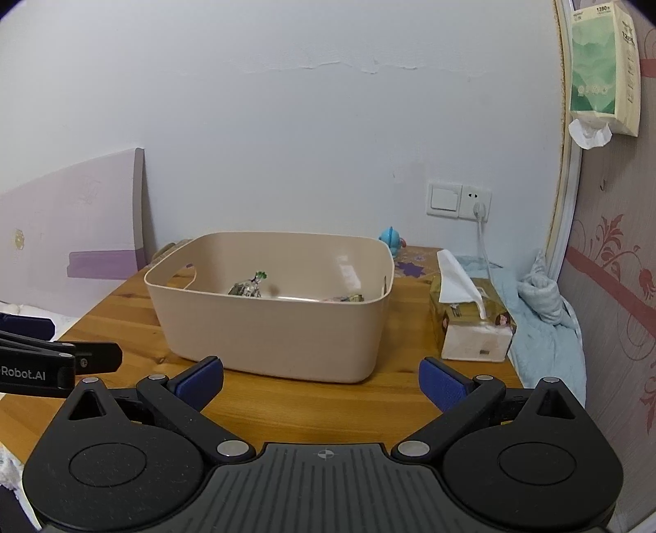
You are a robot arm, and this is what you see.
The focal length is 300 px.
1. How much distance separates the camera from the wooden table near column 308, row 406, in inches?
12 inches.
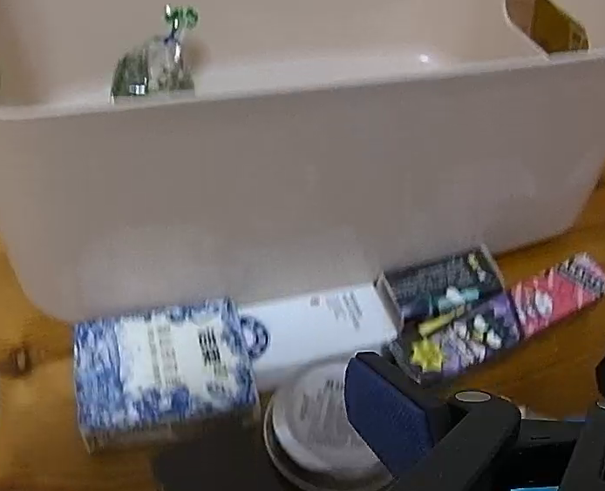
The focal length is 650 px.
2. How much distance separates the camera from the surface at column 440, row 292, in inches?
10 inches.
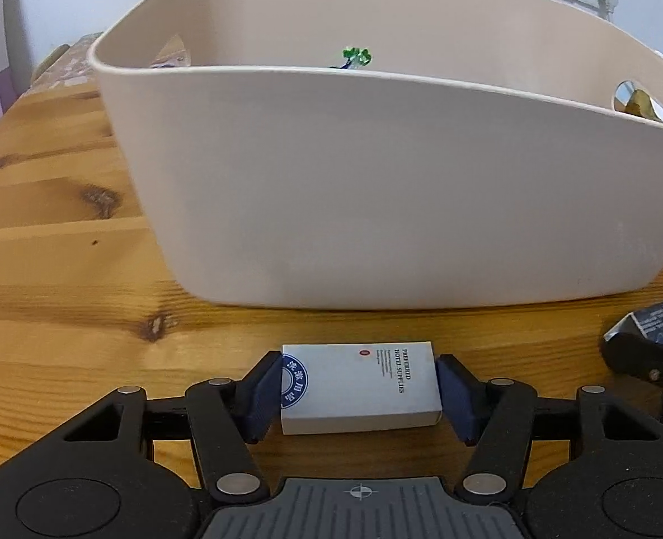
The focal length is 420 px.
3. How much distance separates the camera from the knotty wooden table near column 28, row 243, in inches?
8 inches.
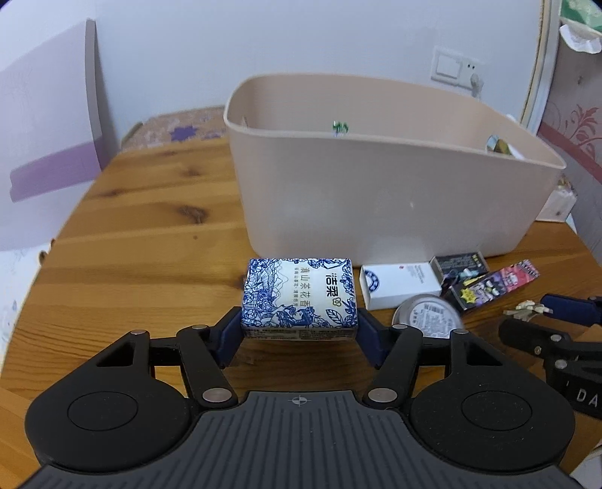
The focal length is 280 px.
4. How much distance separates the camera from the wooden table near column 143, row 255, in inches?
9 inches.
